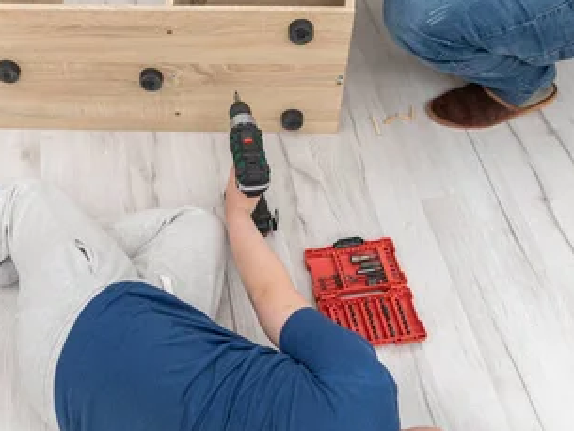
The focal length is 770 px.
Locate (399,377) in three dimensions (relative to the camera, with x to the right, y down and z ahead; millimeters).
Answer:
(174, 251, 1211)

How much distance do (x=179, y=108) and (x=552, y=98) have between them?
740 millimetres

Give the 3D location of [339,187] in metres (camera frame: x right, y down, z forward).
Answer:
(0.09, -0.05, 1.42)

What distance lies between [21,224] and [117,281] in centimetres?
21

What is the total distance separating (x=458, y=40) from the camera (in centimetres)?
136

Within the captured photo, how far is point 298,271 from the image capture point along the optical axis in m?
1.30

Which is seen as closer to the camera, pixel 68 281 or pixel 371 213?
pixel 68 281

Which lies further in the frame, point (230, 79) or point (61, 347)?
point (230, 79)

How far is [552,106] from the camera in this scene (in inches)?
62.6

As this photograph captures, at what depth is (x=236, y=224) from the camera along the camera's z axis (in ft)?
3.90

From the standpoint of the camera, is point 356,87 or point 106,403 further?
point 356,87

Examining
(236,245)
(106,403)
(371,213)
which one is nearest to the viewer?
(106,403)

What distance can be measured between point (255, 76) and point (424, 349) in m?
0.54

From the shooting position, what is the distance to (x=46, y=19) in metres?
1.24

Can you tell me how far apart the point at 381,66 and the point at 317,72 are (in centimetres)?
30

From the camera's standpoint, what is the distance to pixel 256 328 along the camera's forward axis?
1.24 m

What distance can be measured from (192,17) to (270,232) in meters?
0.38

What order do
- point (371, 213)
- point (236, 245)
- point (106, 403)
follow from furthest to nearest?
point (371, 213), point (236, 245), point (106, 403)

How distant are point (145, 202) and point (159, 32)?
0.30m

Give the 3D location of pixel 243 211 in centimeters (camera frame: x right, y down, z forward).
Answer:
(-7, -1, 120)

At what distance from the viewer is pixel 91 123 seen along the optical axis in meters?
1.45

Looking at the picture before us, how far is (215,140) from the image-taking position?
1.46 meters

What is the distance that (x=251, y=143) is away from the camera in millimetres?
1118
